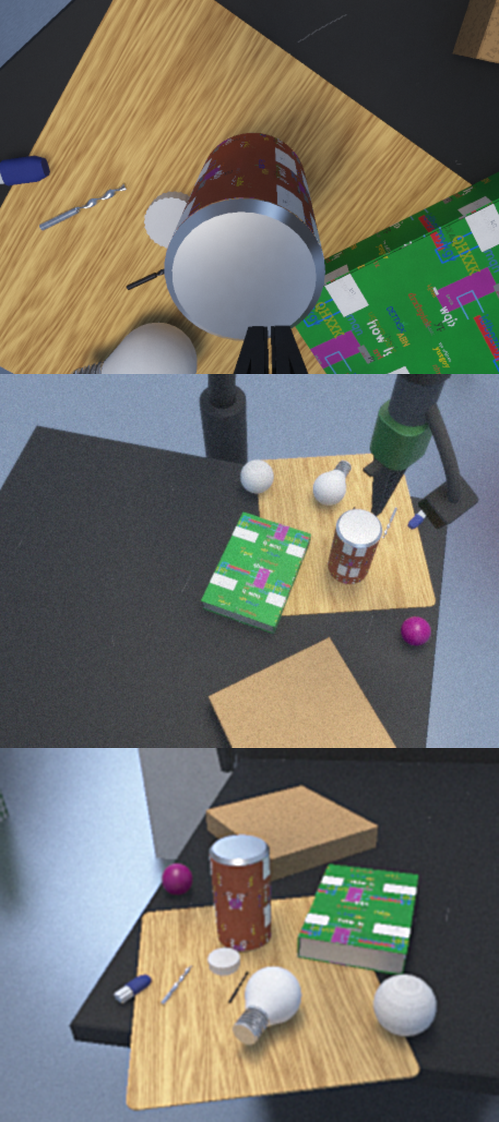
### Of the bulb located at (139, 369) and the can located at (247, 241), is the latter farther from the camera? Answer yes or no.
No

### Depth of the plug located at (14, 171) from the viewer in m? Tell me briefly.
0.303 m, roughly.

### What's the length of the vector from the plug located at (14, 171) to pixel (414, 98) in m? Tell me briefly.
They're about 0.248 m apart.

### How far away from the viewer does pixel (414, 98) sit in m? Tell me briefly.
I'd say 0.292 m.

